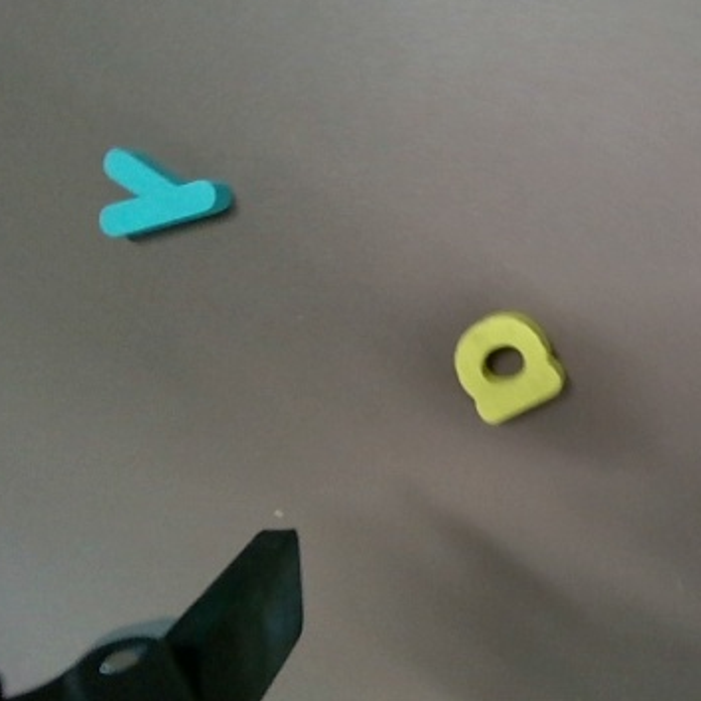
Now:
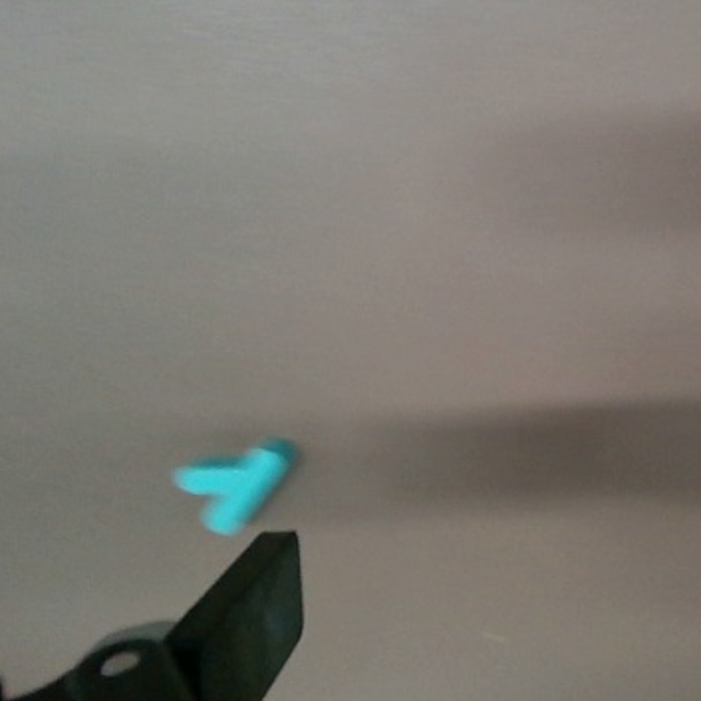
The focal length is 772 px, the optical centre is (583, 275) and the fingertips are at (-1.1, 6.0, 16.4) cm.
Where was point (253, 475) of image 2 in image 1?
[181, 197]
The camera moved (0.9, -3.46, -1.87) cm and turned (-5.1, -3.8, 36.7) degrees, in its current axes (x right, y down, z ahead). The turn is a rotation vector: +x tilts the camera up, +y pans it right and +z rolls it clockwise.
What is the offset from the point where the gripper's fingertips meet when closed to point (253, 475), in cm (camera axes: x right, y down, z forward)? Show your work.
In image 1: (181, 197)
Lens distortion: small
Without the rotation = (181, 197) rotated by (5.1, 3.8, -36.7) degrees = (252, 368)
Parallax in y = 368 - 475 = -107 px
Pixels from centre = 368 - 275 = 93 px
Depth = (focal length * move down - pixels from centre * move ahead) / parallax = (772 * (-3.46) - 93 * (-1.87)) / (-107) = (-2671.12 - (-173.91)) / (-107) = -2497.21 / (-107) = 23.3 cm
Right of the camera = (x - centre x) * depth / focal length = (253 - 583) * 23.3 / 772 = -10.0 cm
Down from the camera = (y - centre y) * depth / focal length = (475 - 275) * 23.3 / 772 = 6.0 cm
From the fingertips = (right, down, depth) - fingertips = (-10.0, 6.0, 23.3) - (-1.1, 6.0, 16.4) = (-8.9, 0.0, 6.9) cm
Would the fingertips close on that exact spot? no
